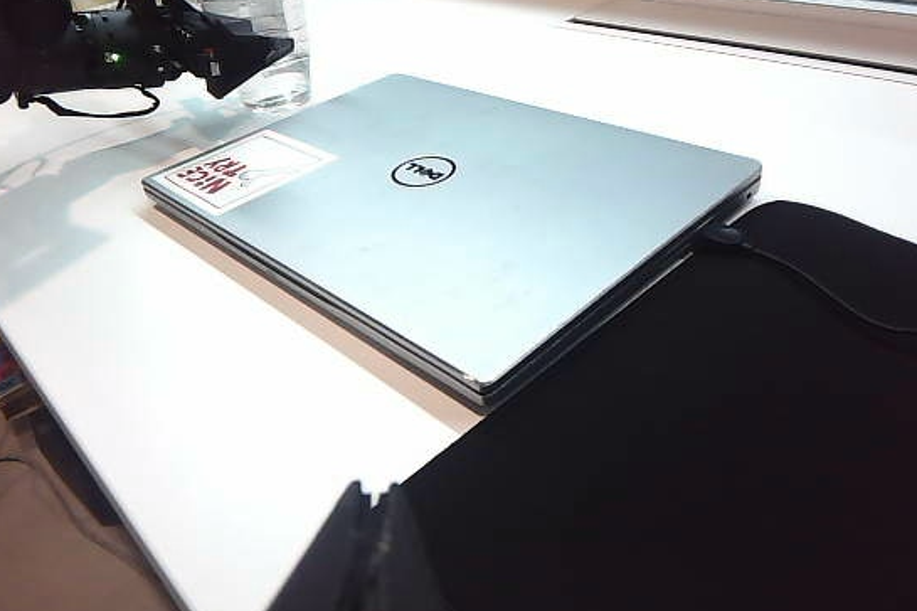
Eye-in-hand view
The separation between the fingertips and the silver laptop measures 311 millimetres.
